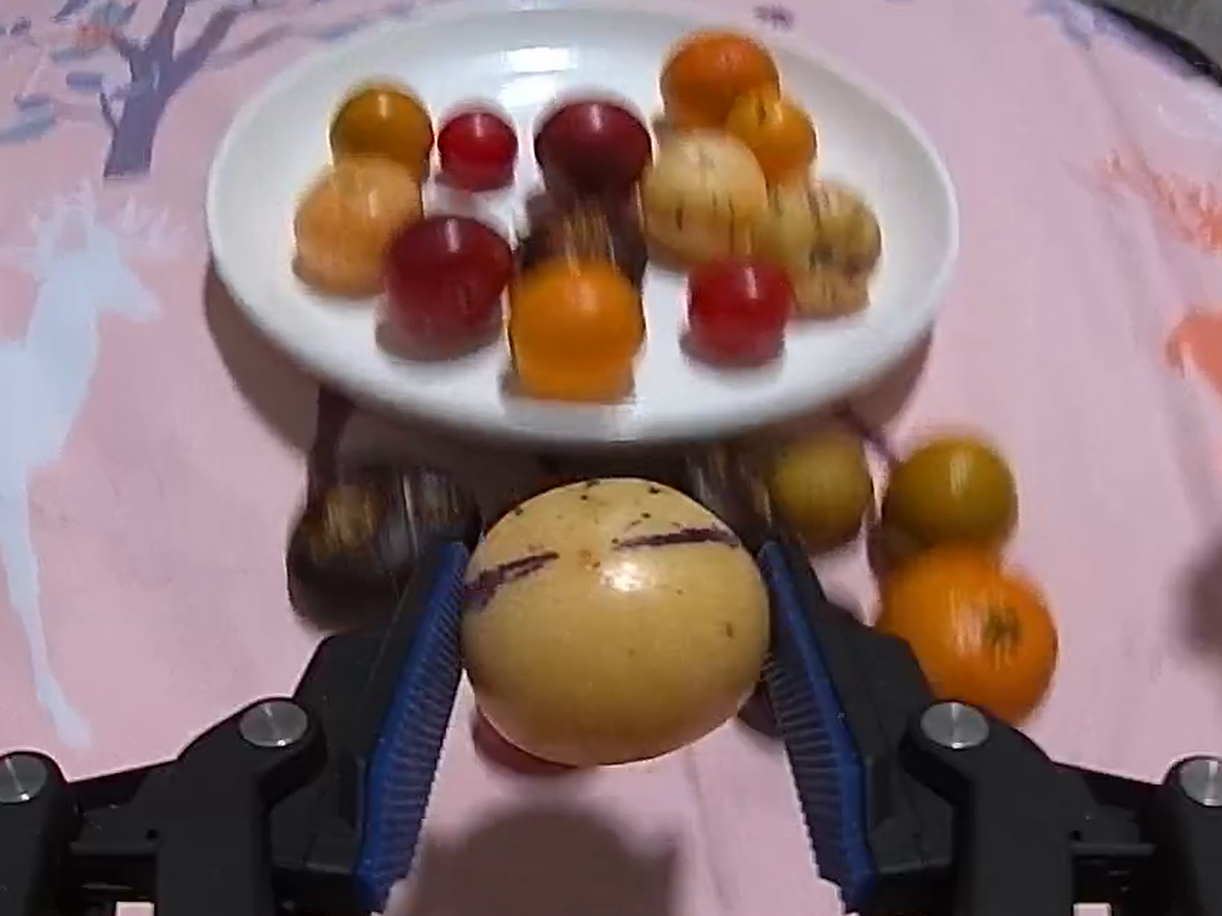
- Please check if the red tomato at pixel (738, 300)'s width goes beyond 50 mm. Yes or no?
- no
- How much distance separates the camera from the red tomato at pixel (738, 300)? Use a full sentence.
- The distance between the camera and the red tomato at pixel (738, 300) comes out to 250 mm.
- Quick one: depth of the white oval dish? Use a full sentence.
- The white oval dish sits 380 mm from the camera.
